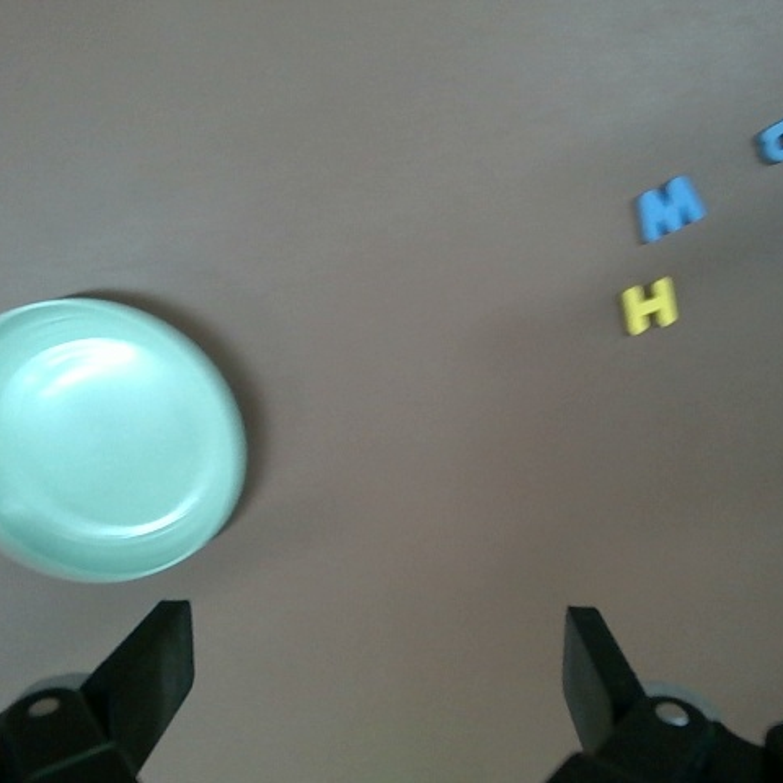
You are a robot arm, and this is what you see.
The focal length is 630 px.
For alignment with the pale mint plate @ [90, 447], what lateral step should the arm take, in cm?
Maybe 22.1 cm left.
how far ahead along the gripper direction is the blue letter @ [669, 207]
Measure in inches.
10.3 in more.
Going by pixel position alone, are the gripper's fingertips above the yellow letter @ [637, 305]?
No.
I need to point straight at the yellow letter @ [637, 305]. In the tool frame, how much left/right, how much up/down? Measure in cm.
Move 15.7 cm right and 10.1 cm up.
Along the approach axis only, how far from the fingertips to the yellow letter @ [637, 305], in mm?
272 mm or so.
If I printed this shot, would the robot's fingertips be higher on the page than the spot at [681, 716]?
Yes.
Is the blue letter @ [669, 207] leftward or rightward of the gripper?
Pretty sure it's right.
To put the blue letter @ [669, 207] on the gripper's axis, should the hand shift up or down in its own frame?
It's up.
